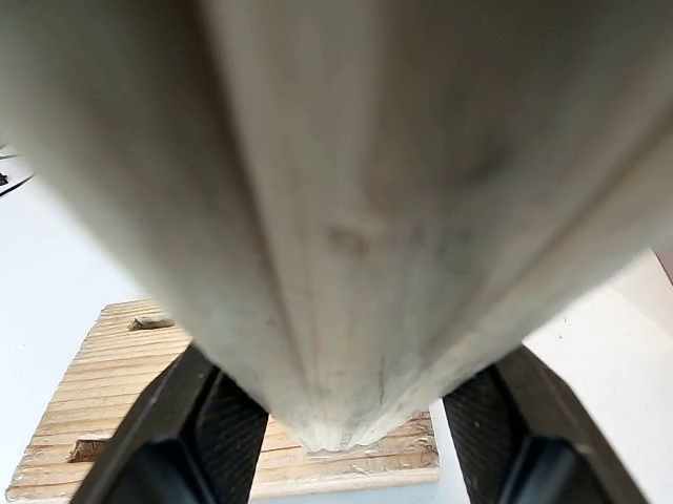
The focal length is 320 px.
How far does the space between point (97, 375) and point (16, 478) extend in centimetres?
5.6

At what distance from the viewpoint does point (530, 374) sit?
63 mm

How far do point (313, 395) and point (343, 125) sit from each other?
5.7cm

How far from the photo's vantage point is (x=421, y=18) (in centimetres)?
3.5

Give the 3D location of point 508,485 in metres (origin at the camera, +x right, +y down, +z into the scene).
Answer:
(0.032, 0.041, 0.062)

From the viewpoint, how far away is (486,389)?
0.07m

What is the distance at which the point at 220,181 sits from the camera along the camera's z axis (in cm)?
4.4

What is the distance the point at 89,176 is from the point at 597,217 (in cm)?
7.7

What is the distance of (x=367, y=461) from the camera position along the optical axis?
6.13 inches

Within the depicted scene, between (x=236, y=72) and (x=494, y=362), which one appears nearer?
(x=236, y=72)

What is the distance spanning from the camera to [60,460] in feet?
0.50

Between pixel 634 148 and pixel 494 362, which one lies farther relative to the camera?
pixel 494 362

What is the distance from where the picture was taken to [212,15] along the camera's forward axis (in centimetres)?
3.7

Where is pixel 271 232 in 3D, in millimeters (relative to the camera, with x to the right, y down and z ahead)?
(-11, -6, 47)

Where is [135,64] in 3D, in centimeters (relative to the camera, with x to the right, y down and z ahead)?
(-2.6, -2.6, 3.9)

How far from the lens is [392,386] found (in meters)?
0.07

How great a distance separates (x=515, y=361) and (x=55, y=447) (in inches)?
8.40

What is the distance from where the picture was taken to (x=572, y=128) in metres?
0.04

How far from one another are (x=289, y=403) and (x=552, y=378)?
5.7 cm
